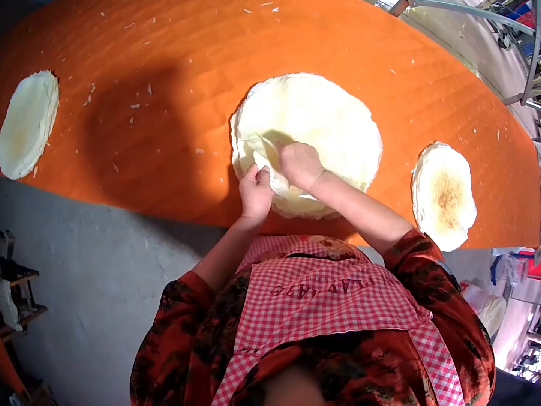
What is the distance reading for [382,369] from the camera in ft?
0.475

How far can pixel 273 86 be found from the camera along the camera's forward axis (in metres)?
0.545

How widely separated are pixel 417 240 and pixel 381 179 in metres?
0.356

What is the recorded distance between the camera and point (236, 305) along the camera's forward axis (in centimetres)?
27.7

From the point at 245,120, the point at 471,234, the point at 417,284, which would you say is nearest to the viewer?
the point at 417,284

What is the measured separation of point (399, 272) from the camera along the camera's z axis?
312 millimetres

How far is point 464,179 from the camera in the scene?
2.268 feet

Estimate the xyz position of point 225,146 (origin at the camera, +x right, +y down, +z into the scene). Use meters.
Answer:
(-0.111, -0.137, 0.540)

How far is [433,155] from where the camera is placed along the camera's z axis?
25.54 inches

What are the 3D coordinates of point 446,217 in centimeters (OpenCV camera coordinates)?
(65.9, 5.9, 67.9)

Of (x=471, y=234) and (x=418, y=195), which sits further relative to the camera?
(x=471, y=234)

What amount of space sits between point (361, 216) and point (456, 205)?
65.5 cm

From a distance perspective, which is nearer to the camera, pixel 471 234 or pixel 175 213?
pixel 175 213

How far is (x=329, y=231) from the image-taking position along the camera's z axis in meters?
0.627

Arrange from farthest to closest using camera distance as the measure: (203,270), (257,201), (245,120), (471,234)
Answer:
(471,234) → (245,120) → (257,201) → (203,270)

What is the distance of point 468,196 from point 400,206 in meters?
0.421

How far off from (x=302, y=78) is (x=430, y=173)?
528mm

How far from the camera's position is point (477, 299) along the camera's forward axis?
137.1 cm

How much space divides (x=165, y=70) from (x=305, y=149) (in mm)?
455

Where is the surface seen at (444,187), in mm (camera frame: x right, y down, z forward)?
(632, -53, 666)

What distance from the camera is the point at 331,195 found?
0.389 m

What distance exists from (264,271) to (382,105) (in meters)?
0.643

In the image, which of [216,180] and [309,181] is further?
[216,180]
